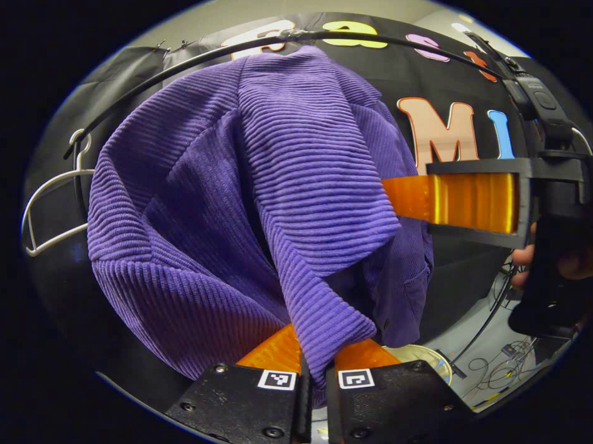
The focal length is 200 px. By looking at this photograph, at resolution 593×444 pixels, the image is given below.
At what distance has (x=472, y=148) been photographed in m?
0.44

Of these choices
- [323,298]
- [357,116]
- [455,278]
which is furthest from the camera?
[455,278]

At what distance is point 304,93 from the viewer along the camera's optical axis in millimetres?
94

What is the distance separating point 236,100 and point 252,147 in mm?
41

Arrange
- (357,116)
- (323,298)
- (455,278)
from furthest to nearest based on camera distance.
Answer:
(455,278) → (357,116) → (323,298)

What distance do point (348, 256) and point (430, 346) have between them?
1.12 m

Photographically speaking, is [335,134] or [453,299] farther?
[453,299]

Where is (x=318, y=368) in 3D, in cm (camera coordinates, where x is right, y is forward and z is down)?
(0.7, 6.8, 7.6)

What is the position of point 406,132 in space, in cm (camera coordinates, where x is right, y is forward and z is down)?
(30.3, 45.6, -29.7)

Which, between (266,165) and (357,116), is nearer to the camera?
(266,165)

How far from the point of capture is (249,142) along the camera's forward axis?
8.9 cm

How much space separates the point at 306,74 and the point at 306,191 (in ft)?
0.32

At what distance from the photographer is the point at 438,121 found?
0.42 metres

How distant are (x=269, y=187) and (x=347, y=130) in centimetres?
5.0

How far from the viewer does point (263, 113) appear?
8.4cm

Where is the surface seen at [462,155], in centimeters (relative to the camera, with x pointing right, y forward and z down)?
(53.1, 45.3, -25.5)

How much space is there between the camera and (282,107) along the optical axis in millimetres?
85

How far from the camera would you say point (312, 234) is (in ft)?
0.27

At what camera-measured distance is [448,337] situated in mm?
678

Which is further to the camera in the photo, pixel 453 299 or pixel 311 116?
pixel 453 299

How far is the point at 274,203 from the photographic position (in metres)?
0.09

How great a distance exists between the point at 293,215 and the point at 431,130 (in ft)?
2.01

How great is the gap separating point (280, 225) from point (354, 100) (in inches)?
5.78
